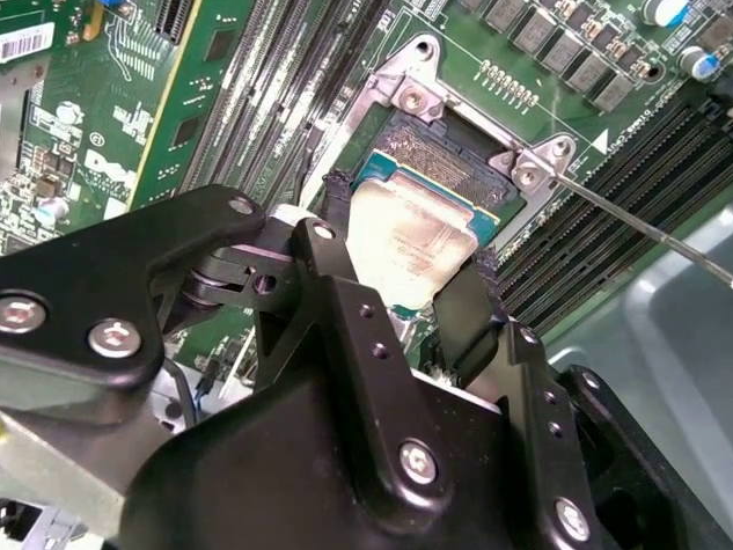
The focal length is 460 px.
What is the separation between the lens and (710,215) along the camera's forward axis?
0.163 meters

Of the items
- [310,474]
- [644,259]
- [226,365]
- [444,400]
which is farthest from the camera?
[226,365]

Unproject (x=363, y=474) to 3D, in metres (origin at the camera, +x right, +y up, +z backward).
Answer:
(0.000, -0.026, -0.061)

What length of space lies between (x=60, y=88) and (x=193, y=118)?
0.054 meters

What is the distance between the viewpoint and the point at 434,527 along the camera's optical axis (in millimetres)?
62

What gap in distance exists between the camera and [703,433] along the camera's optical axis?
0.444 feet

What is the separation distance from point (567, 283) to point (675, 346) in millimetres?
43

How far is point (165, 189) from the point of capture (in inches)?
6.17

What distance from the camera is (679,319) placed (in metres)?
0.161

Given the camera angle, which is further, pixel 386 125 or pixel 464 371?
pixel 386 125

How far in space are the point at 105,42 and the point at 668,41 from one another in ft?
0.561

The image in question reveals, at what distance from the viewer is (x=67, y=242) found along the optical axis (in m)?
0.071

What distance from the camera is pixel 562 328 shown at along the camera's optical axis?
197 millimetres

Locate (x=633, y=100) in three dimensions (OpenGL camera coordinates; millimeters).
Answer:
(83, 54, -141)

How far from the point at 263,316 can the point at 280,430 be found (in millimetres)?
48

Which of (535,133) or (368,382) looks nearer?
(368,382)

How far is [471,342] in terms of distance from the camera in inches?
5.16

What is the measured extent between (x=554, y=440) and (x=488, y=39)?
0.113 meters

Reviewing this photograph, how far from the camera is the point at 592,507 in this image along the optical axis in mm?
71

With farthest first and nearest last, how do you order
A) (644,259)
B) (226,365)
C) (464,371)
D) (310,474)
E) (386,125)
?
(226,365)
(644,259)
(386,125)
(464,371)
(310,474)

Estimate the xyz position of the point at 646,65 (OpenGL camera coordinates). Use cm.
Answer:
(8.3, 6.2, -13.4)

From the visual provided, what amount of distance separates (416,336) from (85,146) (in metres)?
0.153
